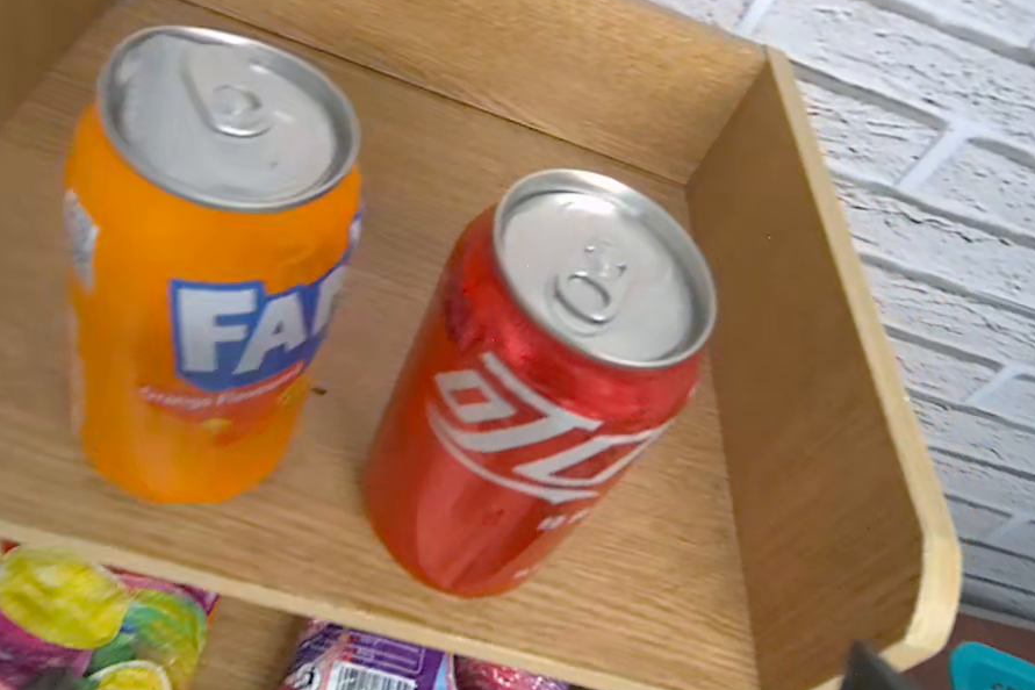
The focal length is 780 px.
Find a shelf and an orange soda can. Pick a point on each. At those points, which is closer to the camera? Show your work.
Shelf: pixel (814, 369), depth ≈ 26.4 cm
Orange soda can: pixel (213, 271), depth ≈ 15.9 cm
Depths: 15.9 < 26.4
Answer: orange soda can
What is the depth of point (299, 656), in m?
0.347
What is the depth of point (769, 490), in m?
0.268
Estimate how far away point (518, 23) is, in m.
0.374
